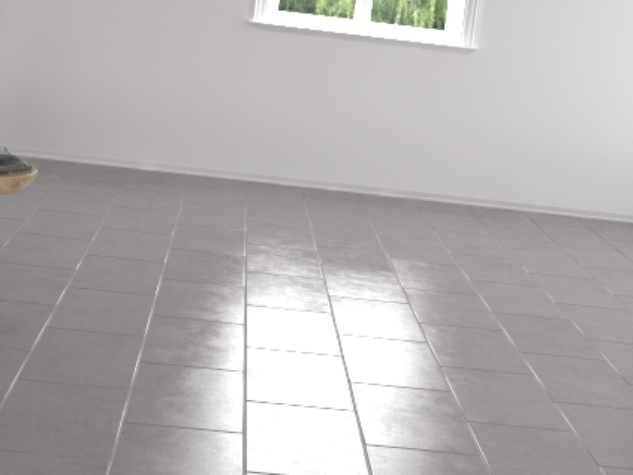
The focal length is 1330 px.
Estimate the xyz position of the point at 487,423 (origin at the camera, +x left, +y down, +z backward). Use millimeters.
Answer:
(-470, 506, -3704)

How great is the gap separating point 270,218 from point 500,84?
170 centimetres

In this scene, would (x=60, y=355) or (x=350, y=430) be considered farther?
(x=60, y=355)

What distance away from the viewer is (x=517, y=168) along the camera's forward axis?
7266 millimetres

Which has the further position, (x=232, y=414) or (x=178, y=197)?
(x=178, y=197)

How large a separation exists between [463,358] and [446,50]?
3144 millimetres

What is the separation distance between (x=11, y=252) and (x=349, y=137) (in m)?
2.63

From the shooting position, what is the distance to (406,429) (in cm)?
358

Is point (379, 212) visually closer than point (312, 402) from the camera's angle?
No

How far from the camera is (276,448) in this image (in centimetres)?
332

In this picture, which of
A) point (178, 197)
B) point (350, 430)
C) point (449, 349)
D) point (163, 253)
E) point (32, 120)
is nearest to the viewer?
point (350, 430)

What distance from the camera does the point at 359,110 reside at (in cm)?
715

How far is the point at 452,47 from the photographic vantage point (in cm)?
706

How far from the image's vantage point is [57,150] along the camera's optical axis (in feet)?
23.3

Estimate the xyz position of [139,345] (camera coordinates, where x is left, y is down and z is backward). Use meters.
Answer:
(0.53, 0.32, -4.03)

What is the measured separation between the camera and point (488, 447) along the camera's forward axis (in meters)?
3.51

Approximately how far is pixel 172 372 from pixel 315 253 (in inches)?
72.2

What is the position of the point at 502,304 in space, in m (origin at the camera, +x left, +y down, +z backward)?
(-0.71, 0.25, -5.08)

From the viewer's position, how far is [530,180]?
7.28 meters

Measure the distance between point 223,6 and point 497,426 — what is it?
3.87 meters

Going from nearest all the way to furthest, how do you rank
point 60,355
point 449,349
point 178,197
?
point 60,355 → point 449,349 → point 178,197

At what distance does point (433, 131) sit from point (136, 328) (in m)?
3.34

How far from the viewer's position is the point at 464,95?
23.5 ft
